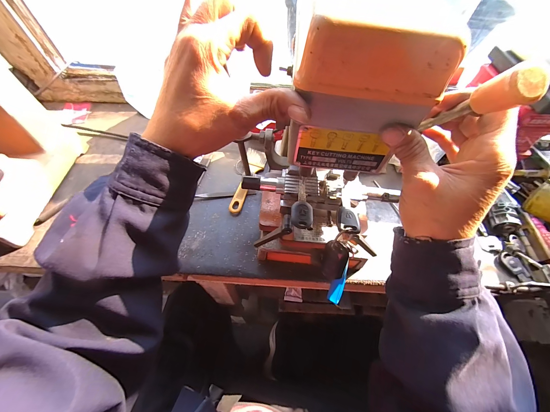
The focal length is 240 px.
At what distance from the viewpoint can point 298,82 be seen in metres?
0.176

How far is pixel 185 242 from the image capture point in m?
0.361

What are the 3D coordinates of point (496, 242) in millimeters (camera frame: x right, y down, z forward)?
(362, 59, 394)

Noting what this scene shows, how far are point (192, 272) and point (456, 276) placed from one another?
0.303 meters

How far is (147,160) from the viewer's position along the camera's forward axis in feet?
0.623

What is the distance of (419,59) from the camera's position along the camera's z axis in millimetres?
157

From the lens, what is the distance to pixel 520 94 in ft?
0.444

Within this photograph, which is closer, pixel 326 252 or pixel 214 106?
pixel 214 106

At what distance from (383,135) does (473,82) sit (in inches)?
17.37

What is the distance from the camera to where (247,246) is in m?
0.367

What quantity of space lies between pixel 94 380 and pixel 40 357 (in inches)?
1.69

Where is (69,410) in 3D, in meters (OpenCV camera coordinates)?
(-0.150, 0.150, 0.175)

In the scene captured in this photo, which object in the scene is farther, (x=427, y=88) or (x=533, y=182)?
(x=533, y=182)

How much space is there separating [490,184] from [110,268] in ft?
0.957

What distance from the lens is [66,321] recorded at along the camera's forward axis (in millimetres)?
203

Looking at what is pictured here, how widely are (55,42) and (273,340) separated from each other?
1.009m

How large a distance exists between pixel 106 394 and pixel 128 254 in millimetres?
119

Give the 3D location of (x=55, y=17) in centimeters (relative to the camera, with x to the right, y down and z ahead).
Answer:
(-42.0, -36.1, 45.8)

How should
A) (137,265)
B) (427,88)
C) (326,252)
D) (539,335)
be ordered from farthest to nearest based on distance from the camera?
(539,335), (326,252), (137,265), (427,88)

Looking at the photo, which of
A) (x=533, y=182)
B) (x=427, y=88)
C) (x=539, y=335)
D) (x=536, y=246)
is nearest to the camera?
(x=427, y=88)

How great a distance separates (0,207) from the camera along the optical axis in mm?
321

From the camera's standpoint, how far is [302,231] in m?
0.308

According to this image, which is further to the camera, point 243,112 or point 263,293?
point 263,293
